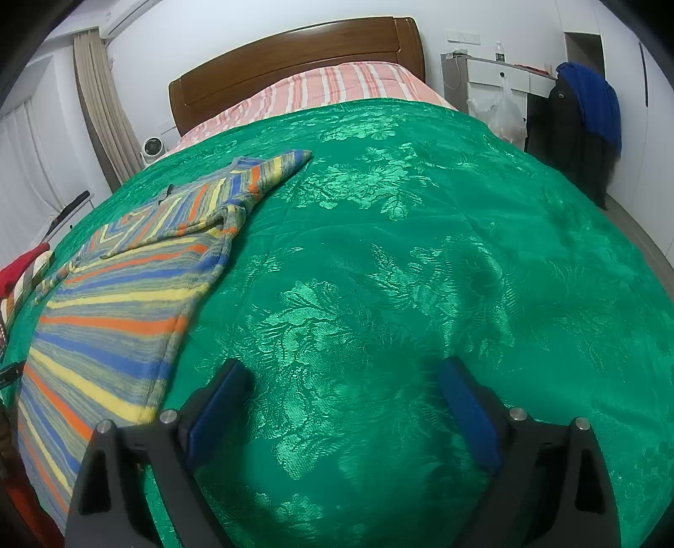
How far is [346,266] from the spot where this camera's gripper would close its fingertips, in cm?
4.9

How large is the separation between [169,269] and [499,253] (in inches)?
8.62

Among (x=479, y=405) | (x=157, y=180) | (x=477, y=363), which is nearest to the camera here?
(x=479, y=405)

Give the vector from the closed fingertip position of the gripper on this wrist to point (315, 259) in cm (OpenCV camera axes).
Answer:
(-1.4, -5.3, 1.5)

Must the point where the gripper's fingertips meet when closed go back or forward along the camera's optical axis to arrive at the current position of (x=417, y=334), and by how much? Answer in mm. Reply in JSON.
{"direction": "back", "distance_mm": 30}

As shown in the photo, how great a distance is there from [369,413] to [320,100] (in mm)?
1325

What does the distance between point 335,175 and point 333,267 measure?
0.135 m

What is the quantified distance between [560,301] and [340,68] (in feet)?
5.020

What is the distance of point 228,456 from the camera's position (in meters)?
0.078

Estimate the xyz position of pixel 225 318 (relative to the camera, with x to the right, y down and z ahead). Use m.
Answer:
(-0.060, 0.015, 0.127)

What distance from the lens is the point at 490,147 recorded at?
0.245m

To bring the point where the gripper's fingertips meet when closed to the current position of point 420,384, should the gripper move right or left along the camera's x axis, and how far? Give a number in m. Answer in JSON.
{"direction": "right", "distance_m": 0.028}

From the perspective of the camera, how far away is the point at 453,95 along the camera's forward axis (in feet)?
3.747

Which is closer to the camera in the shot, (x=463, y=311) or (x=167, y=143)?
(x=463, y=311)

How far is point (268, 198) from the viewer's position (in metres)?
0.226

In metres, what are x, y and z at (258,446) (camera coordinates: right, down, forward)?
(-0.030, 0.057, 0.080)

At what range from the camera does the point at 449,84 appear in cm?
115.2

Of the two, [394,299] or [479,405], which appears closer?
[479,405]

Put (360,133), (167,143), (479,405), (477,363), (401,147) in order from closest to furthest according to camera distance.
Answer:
(479,405) < (477,363) < (401,147) < (360,133) < (167,143)

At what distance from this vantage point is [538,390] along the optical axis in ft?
0.229

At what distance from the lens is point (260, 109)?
3.639 ft

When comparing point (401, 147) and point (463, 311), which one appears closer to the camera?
point (463, 311)

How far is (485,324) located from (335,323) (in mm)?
64

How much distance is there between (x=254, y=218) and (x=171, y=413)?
0.171 m

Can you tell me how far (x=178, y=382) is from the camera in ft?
0.340

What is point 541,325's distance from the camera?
3.31 inches

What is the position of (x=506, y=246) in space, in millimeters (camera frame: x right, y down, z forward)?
(89, -23, 117)
